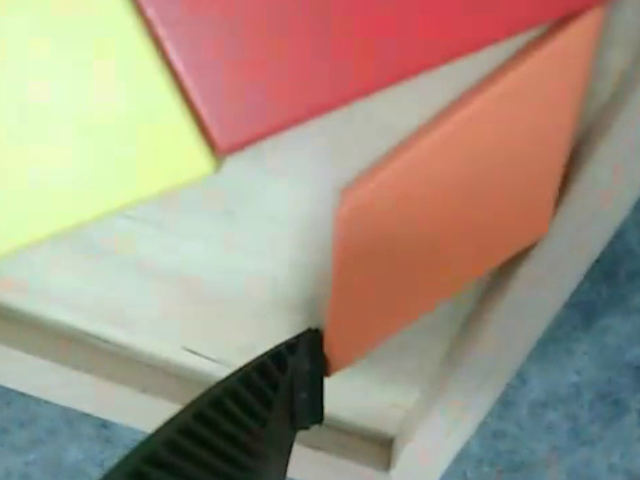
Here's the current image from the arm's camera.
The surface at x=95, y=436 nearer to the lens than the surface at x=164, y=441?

no

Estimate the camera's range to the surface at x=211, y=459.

approximately 9.0 cm

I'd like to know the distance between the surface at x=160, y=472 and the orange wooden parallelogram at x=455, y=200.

approximately 6.2 cm

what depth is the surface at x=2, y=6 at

approximately 9.5 cm

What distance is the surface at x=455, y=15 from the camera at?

approximately 9.1 cm

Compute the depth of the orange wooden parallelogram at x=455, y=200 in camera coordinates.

approximately 10.3 cm

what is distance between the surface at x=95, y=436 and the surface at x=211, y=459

approximately 6.1 cm

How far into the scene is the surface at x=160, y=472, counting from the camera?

approximately 8.7 cm

